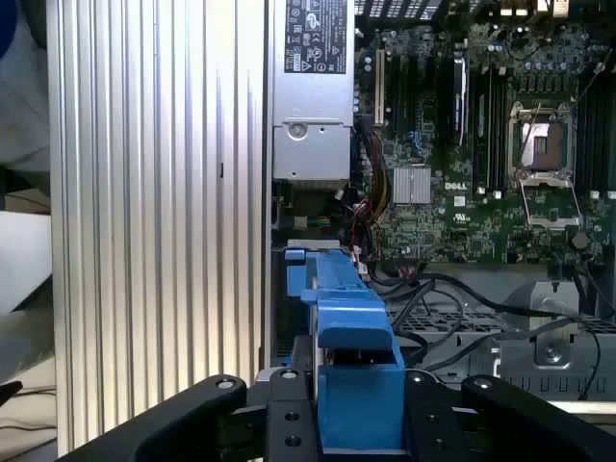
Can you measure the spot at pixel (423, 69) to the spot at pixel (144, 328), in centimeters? Approximately 46.6cm.
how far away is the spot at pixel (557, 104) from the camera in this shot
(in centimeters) The camera is 45.5cm from the spot at pixel (557, 104).
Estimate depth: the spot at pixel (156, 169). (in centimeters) I'd estimate 47.4cm.
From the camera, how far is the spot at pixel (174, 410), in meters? That's 0.093m.
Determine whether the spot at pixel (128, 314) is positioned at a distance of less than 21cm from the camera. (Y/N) N.
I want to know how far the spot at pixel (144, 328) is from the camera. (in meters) About 0.479m.
